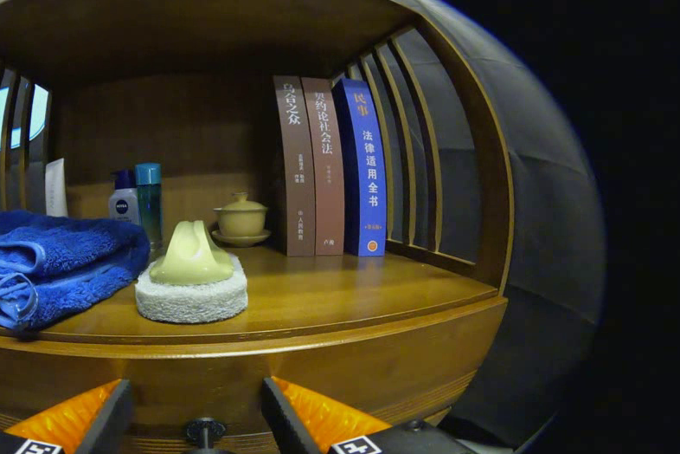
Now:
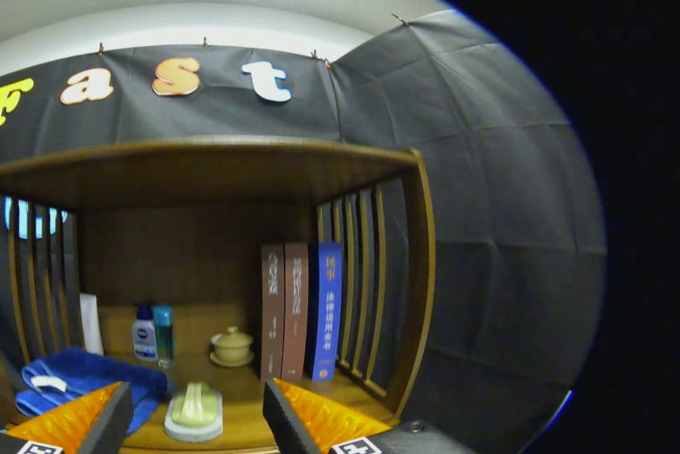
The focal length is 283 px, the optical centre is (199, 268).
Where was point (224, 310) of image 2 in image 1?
[228, 180]
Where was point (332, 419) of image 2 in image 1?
on the gripper
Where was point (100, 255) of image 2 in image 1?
[76, 129]
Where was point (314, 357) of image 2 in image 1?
[358, 219]
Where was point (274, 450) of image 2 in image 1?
[357, 326]
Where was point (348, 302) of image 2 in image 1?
[386, 158]
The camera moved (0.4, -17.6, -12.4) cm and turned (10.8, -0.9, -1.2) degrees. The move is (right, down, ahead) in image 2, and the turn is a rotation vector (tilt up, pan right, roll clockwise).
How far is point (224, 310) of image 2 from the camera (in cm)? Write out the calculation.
In image 1: (228, 180)
Lens distortion: too large to triangulate
Estimated depth ≈ 59.5 cm
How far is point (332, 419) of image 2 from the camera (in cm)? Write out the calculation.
In image 1: it moves with the camera, so can't triangulate
Estimated depth ≈ 8.8 cm
